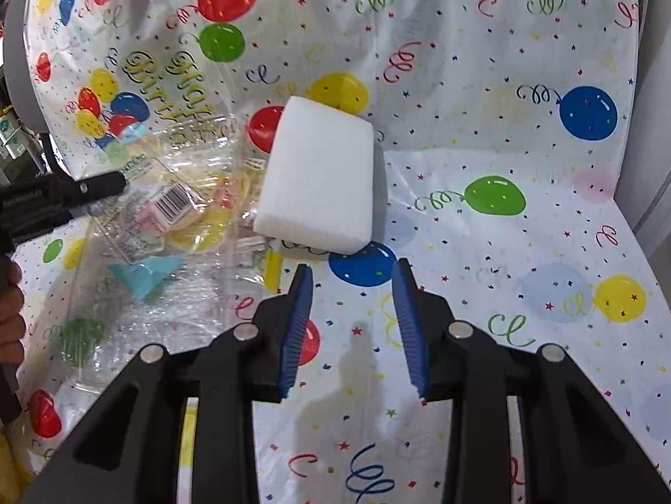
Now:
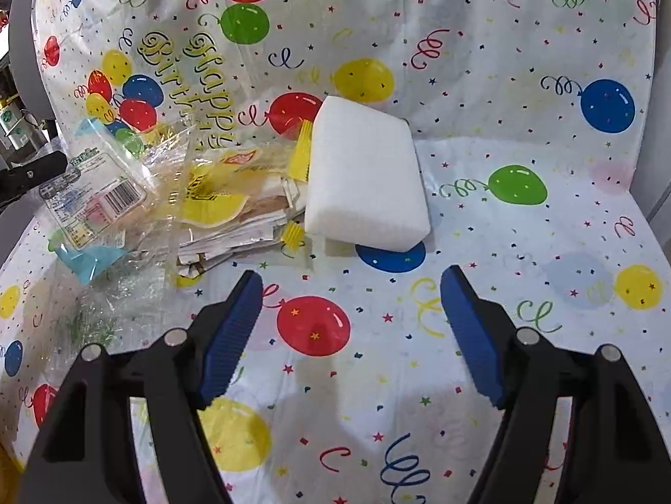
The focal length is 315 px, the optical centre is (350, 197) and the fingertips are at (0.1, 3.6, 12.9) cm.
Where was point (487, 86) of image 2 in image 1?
[461, 97]
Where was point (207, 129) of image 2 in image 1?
[192, 143]
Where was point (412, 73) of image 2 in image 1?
[385, 86]
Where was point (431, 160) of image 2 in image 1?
[407, 173]
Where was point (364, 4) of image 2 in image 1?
[335, 19]
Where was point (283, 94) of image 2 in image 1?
[262, 108]
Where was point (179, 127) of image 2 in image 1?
[165, 140]
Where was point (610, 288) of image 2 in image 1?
[588, 300]
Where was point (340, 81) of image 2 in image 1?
[315, 95]
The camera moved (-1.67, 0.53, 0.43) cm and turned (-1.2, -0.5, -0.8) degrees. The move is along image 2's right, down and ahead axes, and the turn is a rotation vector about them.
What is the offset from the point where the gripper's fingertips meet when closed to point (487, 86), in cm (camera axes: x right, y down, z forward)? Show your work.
Match in image 1: (461, 97)
Lens distortion: too large to triangulate
Depth ≈ 21.2 cm
Right of the camera ≈ 10.4 cm
Down from the camera ≈ -8.3 cm
From the fingertips = (right, down, depth) - fingertips = (10.4, -8.3, 21.2) - (0.1, 3.6, 12.9) = (10.3, -11.9, 8.3) cm
Between the fingers? no
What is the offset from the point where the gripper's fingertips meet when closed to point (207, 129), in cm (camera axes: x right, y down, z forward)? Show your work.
Match in image 1: (192, 143)
Lens distortion: too large to triangulate
Depth ≈ 27.3 cm
Right of the camera ≈ -13.6 cm
Down from the camera ≈ -6.4 cm
From the fingertips = (right, down, depth) - fingertips = (-13.6, -6.4, 27.3) - (0.1, 3.6, 12.9) = (-13.7, -10.0, 14.4) cm
Between the fingers? no
